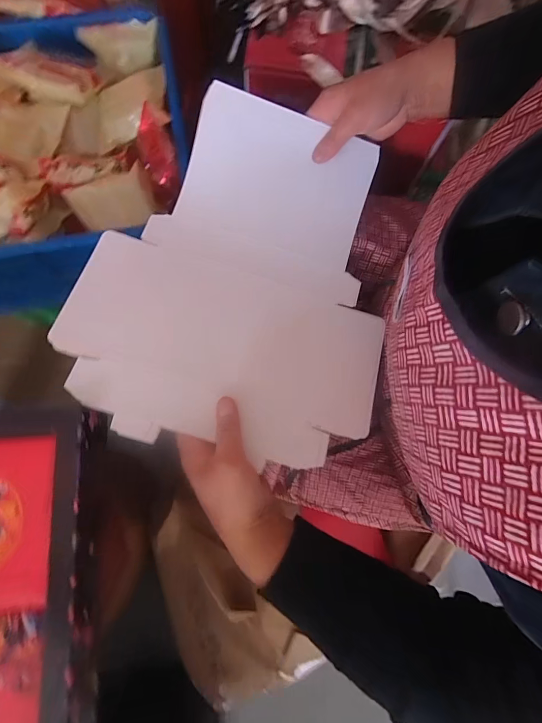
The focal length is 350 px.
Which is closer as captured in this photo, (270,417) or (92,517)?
(270,417)

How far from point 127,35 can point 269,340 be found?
47.5 centimetres

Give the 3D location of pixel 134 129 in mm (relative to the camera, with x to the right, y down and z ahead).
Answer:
(-182, -310, 454)

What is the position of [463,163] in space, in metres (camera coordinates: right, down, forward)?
(0.120, -0.124, 0.215)

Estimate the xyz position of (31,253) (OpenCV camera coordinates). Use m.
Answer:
(-0.270, -0.122, 0.383)

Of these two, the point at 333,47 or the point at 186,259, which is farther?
the point at 333,47

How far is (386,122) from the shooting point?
344 millimetres

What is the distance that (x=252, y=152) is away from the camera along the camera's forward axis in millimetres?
377

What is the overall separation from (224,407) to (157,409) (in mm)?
65

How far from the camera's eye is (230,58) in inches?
19.57

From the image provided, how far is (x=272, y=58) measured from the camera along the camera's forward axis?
407 millimetres

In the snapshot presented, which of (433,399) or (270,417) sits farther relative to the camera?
(270,417)

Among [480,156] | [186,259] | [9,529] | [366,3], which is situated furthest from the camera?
[366,3]

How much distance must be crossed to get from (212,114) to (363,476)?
41.7 centimetres

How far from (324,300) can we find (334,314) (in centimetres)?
1.8

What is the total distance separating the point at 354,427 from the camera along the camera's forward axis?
31.8cm

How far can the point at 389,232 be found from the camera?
405mm

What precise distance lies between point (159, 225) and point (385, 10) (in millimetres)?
378

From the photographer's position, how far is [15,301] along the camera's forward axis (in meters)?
0.511

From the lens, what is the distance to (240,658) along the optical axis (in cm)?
54.6

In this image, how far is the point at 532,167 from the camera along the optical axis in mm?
169

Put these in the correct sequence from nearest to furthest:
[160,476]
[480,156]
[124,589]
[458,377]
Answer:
[458,377], [480,156], [124,589], [160,476]

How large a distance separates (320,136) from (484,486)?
0.365 m
